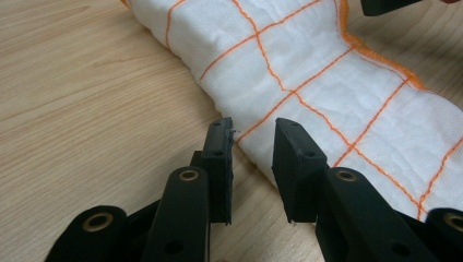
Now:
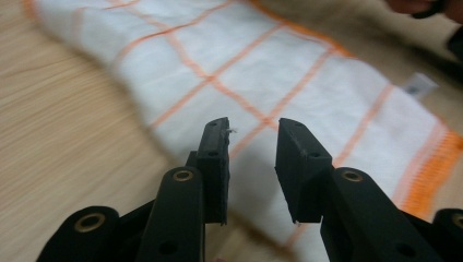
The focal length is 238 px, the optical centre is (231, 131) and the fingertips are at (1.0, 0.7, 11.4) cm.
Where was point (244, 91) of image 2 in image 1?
[327, 110]
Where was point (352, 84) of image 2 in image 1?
[430, 119]
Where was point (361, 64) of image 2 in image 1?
[441, 100]
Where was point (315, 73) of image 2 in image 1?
[392, 103]
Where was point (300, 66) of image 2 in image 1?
[378, 94]
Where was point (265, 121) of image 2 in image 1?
[351, 147]
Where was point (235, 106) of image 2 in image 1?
[320, 125]
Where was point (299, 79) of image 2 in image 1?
[378, 108]
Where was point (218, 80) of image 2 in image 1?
[302, 94]
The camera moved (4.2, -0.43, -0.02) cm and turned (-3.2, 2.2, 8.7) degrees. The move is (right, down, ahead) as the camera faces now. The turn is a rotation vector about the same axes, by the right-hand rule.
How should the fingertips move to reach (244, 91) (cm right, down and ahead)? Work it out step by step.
Same point in image 1: (327, 110)
Lens distortion: small
Corrected for the turn = (327, 110) rotated by (3.2, -2.2, -8.7) degrees = (312, 83)
Shift in x = 312 − 244 = 68 px
Pixels from centre = 312 − 231 = 81 px
Depth = (focal length × move right − pixels from centre × move ahead) / shift = (238 × 4.2 − 81 × (-0.02)) / 68 = (999.6 − (-1.62)) / 68 = 1001.22 / 68 = 14.7 cm
Right of the camera = (x − centre x) × depth / focal length = (244 − 231) × 14.7 / 238 = 0.8 cm
Down from the camera = (y − centre y) × depth / focal length = (91 − 131) × 14.7 / 238 = -2.5 cm
From the fingertips = (right, down, depth) − fingertips = (0.8, -2.5, 14.7) − (1.0, 0.7, 11.4) = (-0.2, -3.2, 3.3) cm
Between the fingers? no
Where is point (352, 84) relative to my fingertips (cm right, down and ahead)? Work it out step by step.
Same point in image 1: (430, 119)
Lens distortion: small
Corrected for the turn = (430, 119) rotated by (3.2, -2.2, -8.7) degrees = (411, 78)
Shift in x = 411 − 352 = 59 px
Pixels from centre = 411 − 231 = 180 px
Depth = (focal length × move right − pixels from centre × move ahead) / shift = (238 × 4.2 − 180 × (-0.02)) / 59 = (999.6 − (-3.6)) / 59 = 1003.2 / 59 = 17.0 cm
Right of the camera = (x − centre x) × depth / focal length = (352 − 231) × 17.0 / 238 = 8.6 cm
Down from the camera = (y − centre y) × depth / focal length = (84 − 131) × 17.0 / 238 = -3.4 cm
From the fingertips = (right, down, depth) − fingertips = (8.6, -3.4, 17.0) − (1.0, 0.7, 11.4) = (7.6, -4.1, 5.6) cm
Between the fingers? no
